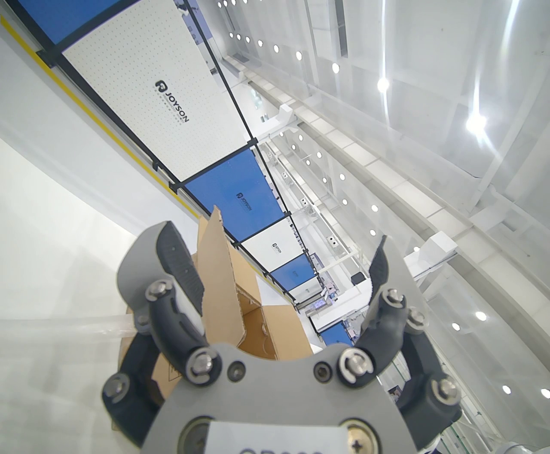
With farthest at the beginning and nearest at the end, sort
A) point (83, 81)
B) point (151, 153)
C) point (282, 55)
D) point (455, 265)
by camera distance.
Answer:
point (282, 55) > point (455, 265) > point (151, 153) > point (83, 81)

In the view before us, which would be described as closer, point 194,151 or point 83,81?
point 83,81

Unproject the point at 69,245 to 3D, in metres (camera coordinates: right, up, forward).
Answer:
(-0.366, -0.032, 0.334)

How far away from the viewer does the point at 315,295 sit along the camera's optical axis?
5892 millimetres

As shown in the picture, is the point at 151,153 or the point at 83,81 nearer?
the point at 83,81

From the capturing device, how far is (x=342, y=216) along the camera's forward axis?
26.719ft

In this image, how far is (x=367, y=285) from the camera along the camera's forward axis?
612.5cm

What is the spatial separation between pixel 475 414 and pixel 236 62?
597.57 inches

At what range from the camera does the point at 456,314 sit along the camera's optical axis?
5.750 m

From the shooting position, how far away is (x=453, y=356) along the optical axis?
5.699m

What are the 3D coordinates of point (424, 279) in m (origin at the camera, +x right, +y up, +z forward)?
(4.475, -1.641, 6.253)

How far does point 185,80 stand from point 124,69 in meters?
0.489

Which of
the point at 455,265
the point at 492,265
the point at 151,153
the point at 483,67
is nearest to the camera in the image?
the point at 151,153

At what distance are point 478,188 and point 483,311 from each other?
3113 millimetres

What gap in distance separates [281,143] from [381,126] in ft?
13.930

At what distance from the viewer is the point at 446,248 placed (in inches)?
183.31

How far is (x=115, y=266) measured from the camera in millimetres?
404

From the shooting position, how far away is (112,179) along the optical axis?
155.4cm

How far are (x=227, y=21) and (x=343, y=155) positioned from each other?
7.435 m

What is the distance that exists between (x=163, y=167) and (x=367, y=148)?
6272 millimetres

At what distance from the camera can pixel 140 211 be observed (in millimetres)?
1696

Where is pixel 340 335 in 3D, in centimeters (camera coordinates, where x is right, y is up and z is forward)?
(173.4, -315.9, 589.9)

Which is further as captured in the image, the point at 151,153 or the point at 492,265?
the point at 492,265
